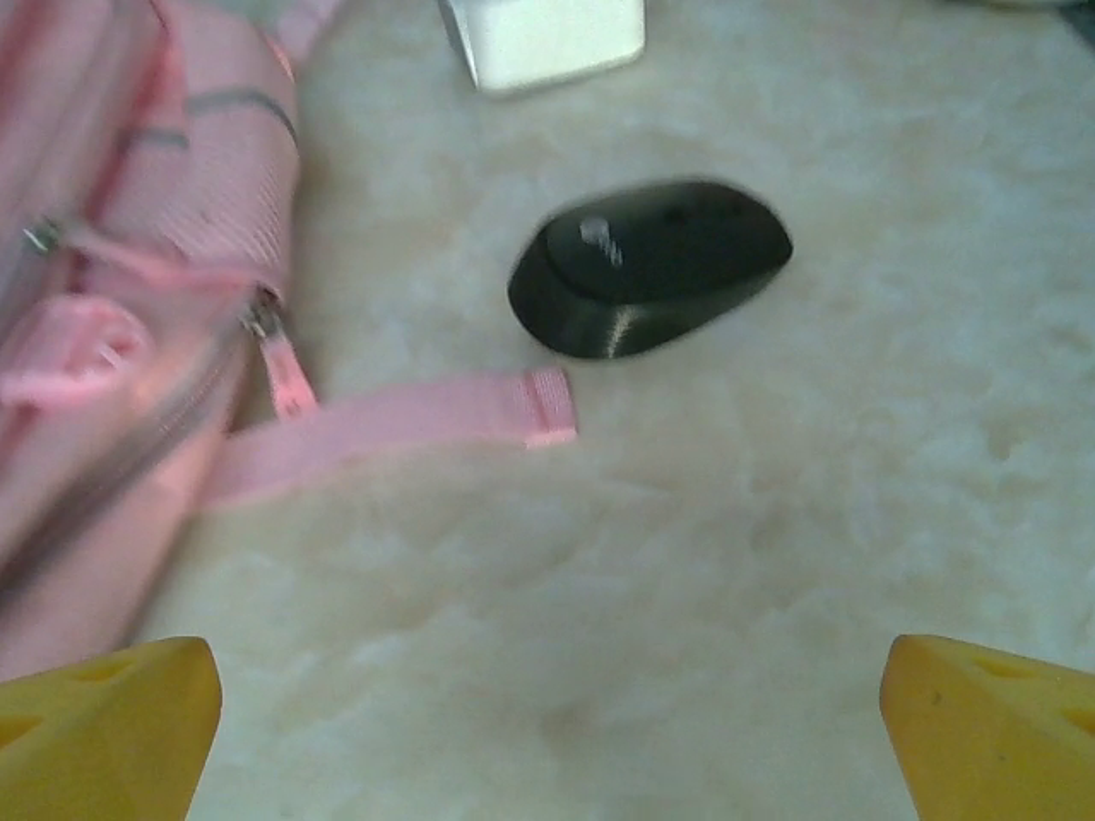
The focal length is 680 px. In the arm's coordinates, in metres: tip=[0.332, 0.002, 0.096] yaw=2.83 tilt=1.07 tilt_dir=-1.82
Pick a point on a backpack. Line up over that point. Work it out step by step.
Backpack: pixel (101, 257)
Where the gripper would land: (592, 763)
Gap right in the image ~ -0.146 m
Gap up in the image ~ 0.139 m
Image right, in the arm's axes = (cos(yaw), sin(yaw)) = (cos(2.83), sin(2.83)) = (-0.952, 0.307)
Image up, in the arm's axes = (-sin(yaw), cos(yaw)) = (-0.307, -0.952)
Move = gap right * image right + gap up * image up = -0.146 * (-0.952, 0.307) + 0.139 * (-0.307, -0.952) = (0.096, -0.177) m
Target = tip + move = (0.332, 0.002) + (0.096, -0.177) = (0.428, -0.175) m
Distance to move = sqrt(0.096**2 + (-0.177)**2) = 0.201 m
Lined up before the move (within 0.02 m)? 0.201 >= 0.02, so no
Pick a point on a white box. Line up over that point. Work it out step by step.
White box: pixel (550, 40)
Where the gripper would land: (592, 763)
Gap right in the image ~ -0.004 m
Gap up in the image ~ 0.287 m
Image right, in the arm's axes = (cos(yaw), sin(yaw)) = (cos(2.83), sin(2.83)) = (-0.952, 0.307)
Image up, in the arm's axes = (-sin(yaw), cos(yaw)) = (-0.307, -0.952)
Move = gap right * image right + gap up * image up = -0.004 * (-0.952, 0.307) + 0.287 * (-0.307, -0.952) = (-0.084, -0.274) m
Target = tip + move = (0.332, 0.002) + (-0.084, -0.274) = (0.248, -0.272) m
Distance to move = sqrt((-0.084)**2 + (-0.274)**2) = 0.287 m
Lined up before the move (within 0.02 m)? 0.287 >= 0.02, so no
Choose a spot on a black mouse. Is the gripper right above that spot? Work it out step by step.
Black mouse: pixel (661, 267)
Where the gripper would land: (592, 763)
Gap right in the image ~ 0.030 m
Gap up in the image ~ 0.133 m
Image right, in the arm's axes = (cos(yaw), sin(yaw)) = (cos(2.83), sin(2.83)) = (-0.952, 0.307)
Image up, in the arm's axes = (-sin(yaw), cos(yaw)) = (-0.307, -0.952)
Move = gap right * image right + gap up * image up = 0.030 * (-0.952, 0.307) + 0.133 * (-0.307, -0.952) = (-0.069, -0.117) m
Target = tip + move = (0.332, 0.002) + (-0.069, -0.117) = (0.263, -0.115) m
Distance to move = sqrt((-0.069)**2 + (-0.117)**2) = 0.136 m
Lined up (within 0.02 m)? 0.136 >= 0.02, so no
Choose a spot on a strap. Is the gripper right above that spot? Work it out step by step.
Strap: pixel (396, 428)
Where the gripper would land: (592, 763)
Gap right in the image ~ -0.059 m
Gap up in the image ~ 0.099 m
Image right, in the arm's axes = (cos(yaw), sin(yaw)) = (cos(2.83), sin(2.83)) = (-0.952, 0.307)
Image up, in the arm's axes = (-sin(yaw), cos(yaw)) = (-0.307, -0.952)
Move = gap right * image right + gap up * image up = -0.059 * (-0.952, 0.307) + 0.099 * (-0.307, -0.952) = (0.026, -0.112) m
Target = tip + move = (0.332, 0.002) + (0.026, -0.112) = (0.358, -0.110) m
Distance to move = sqrt(0.026**2 + (-0.112)**2) = 0.115 m
Lined up (within 0.02 m)? 0.115 >= 0.02, so no
